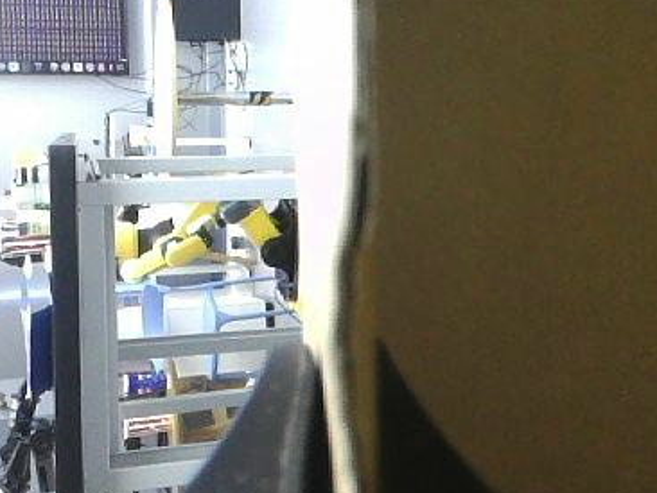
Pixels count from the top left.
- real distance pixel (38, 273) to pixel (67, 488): 115 cm
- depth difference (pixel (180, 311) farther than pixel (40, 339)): 296 cm
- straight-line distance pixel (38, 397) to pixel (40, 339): 16 cm
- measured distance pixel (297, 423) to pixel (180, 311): 502 cm
